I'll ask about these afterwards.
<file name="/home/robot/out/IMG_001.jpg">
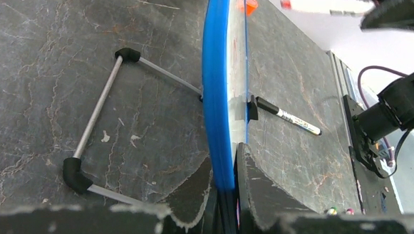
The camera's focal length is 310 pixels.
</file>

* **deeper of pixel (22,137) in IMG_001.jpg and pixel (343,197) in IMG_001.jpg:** Pixel (343,197) in IMG_001.jpg.
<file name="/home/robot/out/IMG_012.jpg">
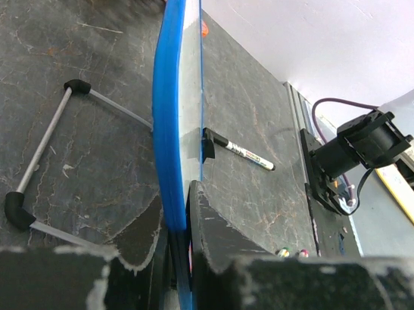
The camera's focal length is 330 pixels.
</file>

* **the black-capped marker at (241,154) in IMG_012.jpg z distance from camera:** 45.2 centimetres.
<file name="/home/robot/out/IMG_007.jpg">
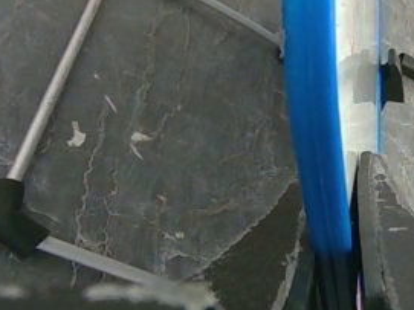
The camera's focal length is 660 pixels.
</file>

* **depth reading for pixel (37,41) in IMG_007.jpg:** 26.9 centimetres.
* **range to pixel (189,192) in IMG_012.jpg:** 12.2 centimetres.
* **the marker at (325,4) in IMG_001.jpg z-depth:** 20.4 centimetres.
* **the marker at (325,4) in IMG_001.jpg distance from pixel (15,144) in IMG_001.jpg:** 22.4 centimetres.
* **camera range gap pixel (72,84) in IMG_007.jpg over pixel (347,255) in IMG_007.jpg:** 17.4 centimetres.
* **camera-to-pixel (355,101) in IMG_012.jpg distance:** 87.7 centimetres.
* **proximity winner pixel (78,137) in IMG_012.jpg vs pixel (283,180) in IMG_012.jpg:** Pixel (78,137) in IMG_012.jpg.
